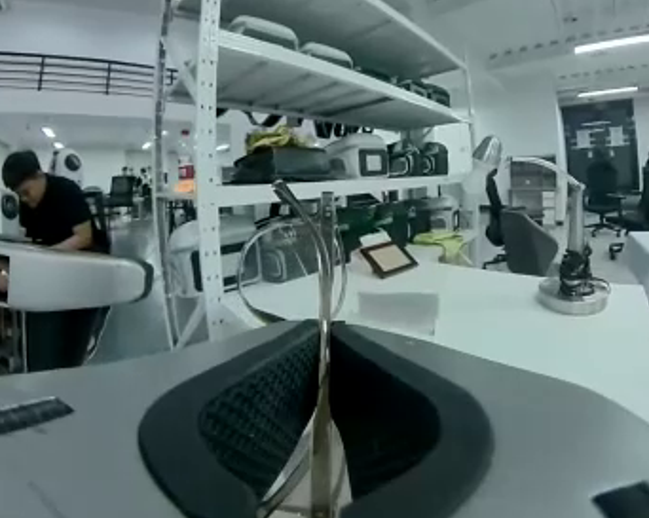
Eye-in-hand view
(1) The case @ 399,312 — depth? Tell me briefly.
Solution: That's 0.54 meters.
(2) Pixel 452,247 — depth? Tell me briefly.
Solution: That's 1.60 meters.
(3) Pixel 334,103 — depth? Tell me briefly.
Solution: That's 1.31 meters.
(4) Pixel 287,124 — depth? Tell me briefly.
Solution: That's 1.43 meters.
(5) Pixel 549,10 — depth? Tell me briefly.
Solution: That's 1.87 meters.
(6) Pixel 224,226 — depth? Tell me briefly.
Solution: That's 0.95 meters.
